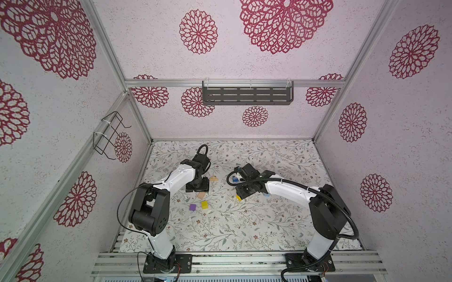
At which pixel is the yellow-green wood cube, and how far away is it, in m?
(205, 205), 0.911 m
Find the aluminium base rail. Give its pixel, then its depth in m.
(190, 264), 0.751 m
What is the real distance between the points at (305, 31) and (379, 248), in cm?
101.9
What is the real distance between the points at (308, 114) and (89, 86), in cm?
117.4
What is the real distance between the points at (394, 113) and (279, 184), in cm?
57.7
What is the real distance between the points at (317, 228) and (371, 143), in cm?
58.4
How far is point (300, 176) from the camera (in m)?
1.047
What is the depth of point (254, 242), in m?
0.816
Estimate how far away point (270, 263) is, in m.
0.775
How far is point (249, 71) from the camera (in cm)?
91.9
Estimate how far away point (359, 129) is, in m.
0.889
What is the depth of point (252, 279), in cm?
72.2
